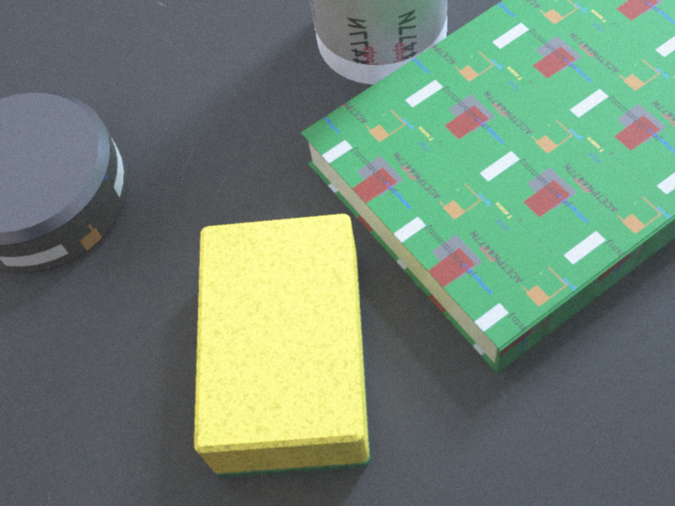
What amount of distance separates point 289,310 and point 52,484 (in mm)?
125

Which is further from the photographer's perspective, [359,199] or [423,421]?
[359,199]

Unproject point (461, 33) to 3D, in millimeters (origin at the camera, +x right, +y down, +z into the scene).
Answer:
(59, -106, 437)

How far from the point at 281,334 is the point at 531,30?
0.195 meters

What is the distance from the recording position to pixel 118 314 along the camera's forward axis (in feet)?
1.356

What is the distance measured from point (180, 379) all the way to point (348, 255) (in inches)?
3.67

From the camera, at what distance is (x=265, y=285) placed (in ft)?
1.210

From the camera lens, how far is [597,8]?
0.436 m

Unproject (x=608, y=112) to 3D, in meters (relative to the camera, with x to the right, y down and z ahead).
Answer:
(0.121, -0.063, 0.407)

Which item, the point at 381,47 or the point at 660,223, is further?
the point at 381,47

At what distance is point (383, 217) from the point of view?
393mm

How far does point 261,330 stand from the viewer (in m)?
0.359

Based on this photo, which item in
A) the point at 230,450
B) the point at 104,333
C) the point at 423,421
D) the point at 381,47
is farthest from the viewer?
the point at 381,47

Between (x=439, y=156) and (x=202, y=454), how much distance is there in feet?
0.541

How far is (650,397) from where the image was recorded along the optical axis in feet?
1.216

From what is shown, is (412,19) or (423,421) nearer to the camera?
(423,421)

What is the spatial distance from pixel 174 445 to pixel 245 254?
8.6 centimetres

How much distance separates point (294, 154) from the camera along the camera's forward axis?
1.462ft

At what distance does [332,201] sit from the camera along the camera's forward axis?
0.430 m

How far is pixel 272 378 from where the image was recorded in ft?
1.146

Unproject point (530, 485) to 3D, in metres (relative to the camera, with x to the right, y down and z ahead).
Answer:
(0.076, 0.092, 0.359)

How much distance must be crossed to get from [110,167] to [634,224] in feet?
0.763

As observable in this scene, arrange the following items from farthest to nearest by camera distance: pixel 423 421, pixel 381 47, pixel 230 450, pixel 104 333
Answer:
pixel 381 47 → pixel 104 333 → pixel 423 421 → pixel 230 450
